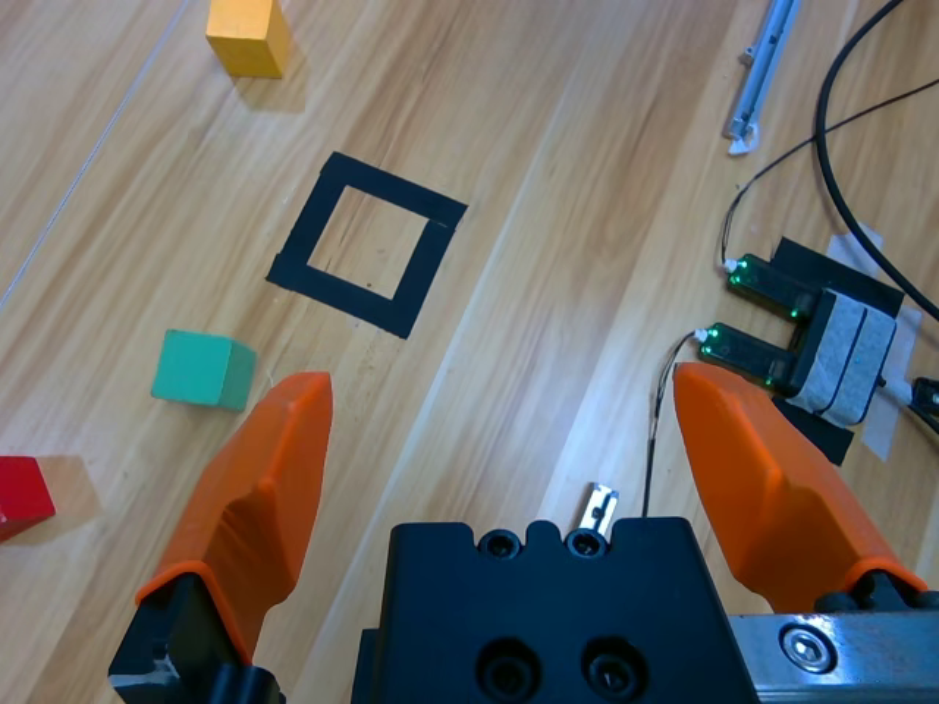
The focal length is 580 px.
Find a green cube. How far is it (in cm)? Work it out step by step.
Pixel: (203, 368)
Edges: (159, 361), (253, 378)
Span in the image = √((253 − 159)² + (378 − 361)²) = 96 px
Actual span ≈ 5.5 cm
Depth = focal length × actual span / span in the image = 580 × 5.5 / 96 = 33.2 cm
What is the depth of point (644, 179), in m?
0.397
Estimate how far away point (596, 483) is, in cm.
35.7
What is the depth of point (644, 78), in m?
0.413
